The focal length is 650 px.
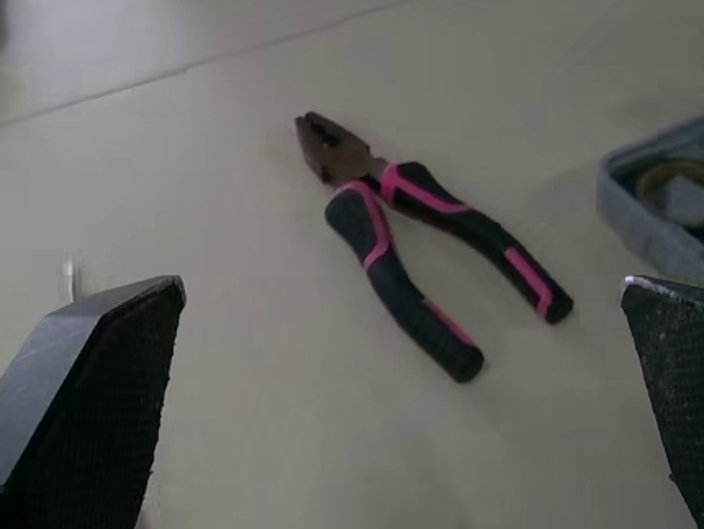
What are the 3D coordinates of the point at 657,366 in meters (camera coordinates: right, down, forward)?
(0.044, 0.015, 0.094)

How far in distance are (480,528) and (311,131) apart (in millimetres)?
185

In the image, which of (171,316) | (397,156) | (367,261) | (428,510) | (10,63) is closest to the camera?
(171,316)

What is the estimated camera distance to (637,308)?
9.9cm

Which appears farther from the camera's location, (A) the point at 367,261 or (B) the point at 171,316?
(A) the point at 367,261

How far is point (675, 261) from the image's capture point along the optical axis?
23.6cm

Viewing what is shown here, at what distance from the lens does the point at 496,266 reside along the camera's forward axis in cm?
25.1

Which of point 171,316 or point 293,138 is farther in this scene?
point 293,138

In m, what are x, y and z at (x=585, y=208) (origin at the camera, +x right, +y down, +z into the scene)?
(0.097, -0.023, 0.268)

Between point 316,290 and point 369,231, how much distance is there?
0.102 ft

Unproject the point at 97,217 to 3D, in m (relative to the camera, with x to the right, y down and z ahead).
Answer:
(-0.114, -0.021, 0.286)

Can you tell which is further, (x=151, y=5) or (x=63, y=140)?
(x=151, y=5)

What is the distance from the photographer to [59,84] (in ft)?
1.18

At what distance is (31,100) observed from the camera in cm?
35.0

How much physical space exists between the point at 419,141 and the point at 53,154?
18.2 centimetres

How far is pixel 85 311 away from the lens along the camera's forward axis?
0.08 meters

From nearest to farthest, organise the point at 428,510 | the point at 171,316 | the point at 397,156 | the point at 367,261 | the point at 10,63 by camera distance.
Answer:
the point at 171,316
the point at 428,510
the point at 367,261
the point at 397,156
the point at 10,63

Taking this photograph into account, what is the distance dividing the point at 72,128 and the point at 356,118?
148mm

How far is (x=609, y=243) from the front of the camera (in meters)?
0.26

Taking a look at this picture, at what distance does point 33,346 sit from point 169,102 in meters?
0.29

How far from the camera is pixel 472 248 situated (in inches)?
10.23

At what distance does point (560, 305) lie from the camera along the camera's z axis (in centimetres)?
23.2

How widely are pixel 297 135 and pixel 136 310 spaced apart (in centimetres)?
23.4
